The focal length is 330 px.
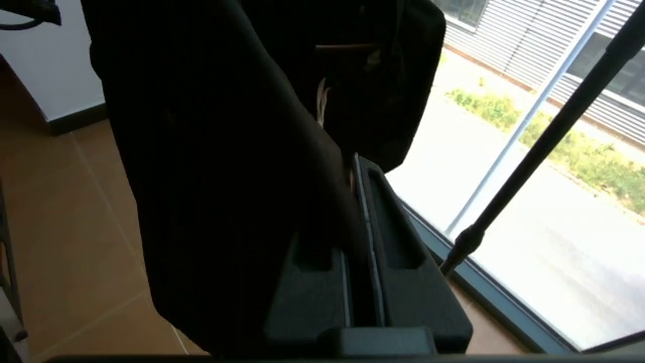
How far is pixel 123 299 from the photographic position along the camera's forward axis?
3.880ft

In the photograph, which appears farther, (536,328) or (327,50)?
(536,328)

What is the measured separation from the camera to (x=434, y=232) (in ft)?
4.920

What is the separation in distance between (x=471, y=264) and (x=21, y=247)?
1.840 meters

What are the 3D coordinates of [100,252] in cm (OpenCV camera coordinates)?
(-89.6, 28.8, 128.9)

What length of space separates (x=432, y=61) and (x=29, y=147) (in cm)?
196.1

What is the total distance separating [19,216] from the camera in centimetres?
135.9

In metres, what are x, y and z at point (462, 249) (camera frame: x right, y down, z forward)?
(0.223, 0.110, 0.522)

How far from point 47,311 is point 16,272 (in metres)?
0.225

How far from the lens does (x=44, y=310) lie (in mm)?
1134

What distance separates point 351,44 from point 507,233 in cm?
114.5

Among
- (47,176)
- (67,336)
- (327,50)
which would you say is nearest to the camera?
(327,50)

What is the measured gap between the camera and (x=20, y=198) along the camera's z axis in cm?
141.7

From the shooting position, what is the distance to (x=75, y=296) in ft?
3.850

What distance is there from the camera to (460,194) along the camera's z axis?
1476 mm

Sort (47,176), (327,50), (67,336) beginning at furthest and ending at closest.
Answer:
(47,176) > (67,336) > (327,50)

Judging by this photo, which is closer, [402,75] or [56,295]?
[402,75]

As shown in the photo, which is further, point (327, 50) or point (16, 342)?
point (327, 50)

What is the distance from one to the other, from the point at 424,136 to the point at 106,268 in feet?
4.809

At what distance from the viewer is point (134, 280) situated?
1.233m

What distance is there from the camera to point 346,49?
0.509m

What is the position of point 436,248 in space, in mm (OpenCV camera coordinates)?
(492, 291, 1405)

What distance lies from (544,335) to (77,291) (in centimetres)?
176.7
